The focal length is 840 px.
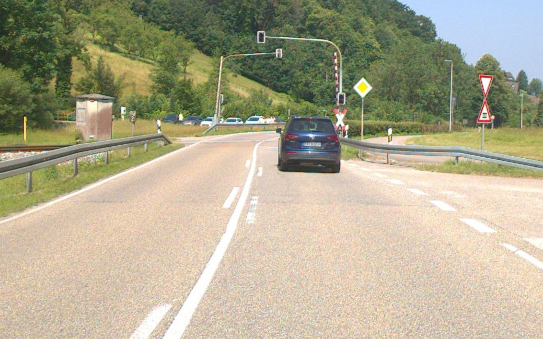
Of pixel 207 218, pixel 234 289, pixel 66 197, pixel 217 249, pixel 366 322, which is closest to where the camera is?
pixel 366 322

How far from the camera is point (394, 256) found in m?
9.76

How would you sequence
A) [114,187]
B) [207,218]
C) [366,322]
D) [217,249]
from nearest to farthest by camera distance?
[366,322]
[217,249]
[207,218]
[114,187]

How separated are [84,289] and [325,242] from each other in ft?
12.3

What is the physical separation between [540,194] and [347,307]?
1315cm

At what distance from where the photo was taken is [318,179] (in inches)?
885

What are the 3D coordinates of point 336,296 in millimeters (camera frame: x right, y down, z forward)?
(576, 1071, 7501)

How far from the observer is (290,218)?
13.4m

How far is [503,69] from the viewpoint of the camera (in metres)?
26.9

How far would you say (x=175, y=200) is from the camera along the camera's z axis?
1615 centimetres

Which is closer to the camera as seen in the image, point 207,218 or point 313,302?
point 313,302

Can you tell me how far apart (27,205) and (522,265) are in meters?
9.00

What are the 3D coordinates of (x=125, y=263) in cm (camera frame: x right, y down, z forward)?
(-156, 96, 931)

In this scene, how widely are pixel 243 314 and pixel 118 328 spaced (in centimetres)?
102

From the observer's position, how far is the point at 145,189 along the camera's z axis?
18296mm

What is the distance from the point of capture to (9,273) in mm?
8815

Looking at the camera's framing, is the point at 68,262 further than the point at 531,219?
No

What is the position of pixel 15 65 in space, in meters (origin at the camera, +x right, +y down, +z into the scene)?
(-20.43, -7.97, 69.02)

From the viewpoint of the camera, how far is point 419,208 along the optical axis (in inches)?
600

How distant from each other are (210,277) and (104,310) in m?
1.53

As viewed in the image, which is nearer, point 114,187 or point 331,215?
point 331,215

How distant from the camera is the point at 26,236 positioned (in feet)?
37.8

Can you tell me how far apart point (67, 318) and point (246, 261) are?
2934 millimetres
